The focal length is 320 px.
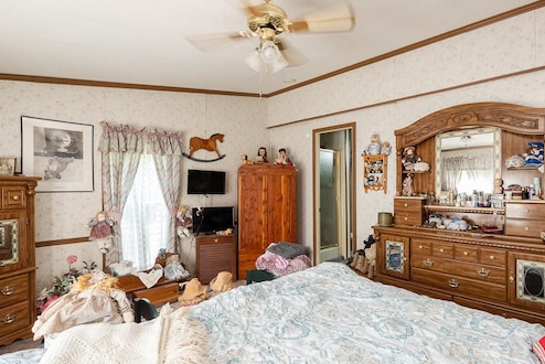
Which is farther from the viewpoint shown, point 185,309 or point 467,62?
point 467,62

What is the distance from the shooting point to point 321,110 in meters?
4.29

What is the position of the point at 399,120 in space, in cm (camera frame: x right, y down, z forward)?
(145, -69, 352)

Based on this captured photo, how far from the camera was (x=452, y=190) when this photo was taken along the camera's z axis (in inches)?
120

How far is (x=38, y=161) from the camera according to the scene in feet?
12.8

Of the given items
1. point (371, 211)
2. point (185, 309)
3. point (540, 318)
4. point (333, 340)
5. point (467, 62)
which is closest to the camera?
point (333, 340)

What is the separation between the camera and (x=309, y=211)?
4.76m

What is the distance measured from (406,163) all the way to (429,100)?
69 centimetres

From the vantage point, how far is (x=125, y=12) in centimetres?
250

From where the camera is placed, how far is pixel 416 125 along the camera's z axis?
319 centimetres

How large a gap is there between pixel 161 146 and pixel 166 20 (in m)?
2.15

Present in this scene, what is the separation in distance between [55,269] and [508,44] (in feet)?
17.2

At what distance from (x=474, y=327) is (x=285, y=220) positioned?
10.7 ft

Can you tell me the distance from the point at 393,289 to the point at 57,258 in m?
3.87

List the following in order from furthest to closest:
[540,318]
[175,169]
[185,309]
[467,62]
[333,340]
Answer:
[175,169] → [467,62] → [540,318] → [185,309] → [333,340]

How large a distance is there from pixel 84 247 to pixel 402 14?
434 cm

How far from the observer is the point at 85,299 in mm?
2267

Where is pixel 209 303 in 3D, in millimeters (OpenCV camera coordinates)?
(-366, 717, 1890)

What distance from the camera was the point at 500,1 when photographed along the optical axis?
2.33m

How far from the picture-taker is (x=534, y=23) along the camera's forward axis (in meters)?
2.41

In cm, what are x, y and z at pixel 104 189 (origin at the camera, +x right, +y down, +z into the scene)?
(-214, 9, 423)

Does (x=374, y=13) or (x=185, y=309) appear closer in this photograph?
(x=185, y=309)

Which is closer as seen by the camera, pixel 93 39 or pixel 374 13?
pixel 374 13
